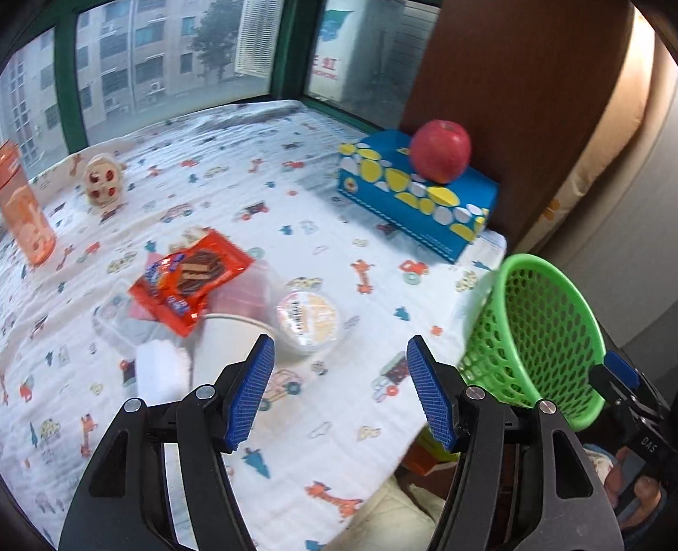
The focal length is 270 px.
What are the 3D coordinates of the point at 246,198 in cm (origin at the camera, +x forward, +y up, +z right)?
(37.5, 11.7, -14.1)

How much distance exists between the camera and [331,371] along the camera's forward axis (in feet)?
0.80

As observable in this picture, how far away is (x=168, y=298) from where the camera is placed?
185mm

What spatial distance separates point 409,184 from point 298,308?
0.21 metres

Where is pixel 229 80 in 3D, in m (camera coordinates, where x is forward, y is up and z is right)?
(0.547, 0.544, -0.309)

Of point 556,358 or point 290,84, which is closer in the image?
point 556,358

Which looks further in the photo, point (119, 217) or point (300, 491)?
point (119, 217)

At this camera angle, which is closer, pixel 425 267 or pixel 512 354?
pixel 512 354

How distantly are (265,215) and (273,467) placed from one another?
1.017 ft

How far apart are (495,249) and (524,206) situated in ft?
0.32

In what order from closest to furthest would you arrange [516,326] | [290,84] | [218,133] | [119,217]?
[119,217]
[516,326]
[218,133]
[290,84]

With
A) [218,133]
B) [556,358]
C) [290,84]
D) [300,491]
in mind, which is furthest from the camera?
[290,84]

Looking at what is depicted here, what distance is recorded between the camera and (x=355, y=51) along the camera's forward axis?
70.0cm

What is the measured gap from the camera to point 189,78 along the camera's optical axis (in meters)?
0.45

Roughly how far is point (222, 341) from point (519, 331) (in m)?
0.50

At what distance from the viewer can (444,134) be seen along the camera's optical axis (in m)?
0.28

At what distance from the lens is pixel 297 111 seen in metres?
0.64

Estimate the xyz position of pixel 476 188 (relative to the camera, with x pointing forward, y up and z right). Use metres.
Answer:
(0.340, 0.128, 0.203)

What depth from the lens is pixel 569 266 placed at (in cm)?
51.7

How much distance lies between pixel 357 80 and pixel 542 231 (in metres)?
0.84

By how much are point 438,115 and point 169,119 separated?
635 millimetres

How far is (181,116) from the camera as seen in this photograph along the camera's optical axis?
496 millimetres

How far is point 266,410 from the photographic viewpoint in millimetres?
209
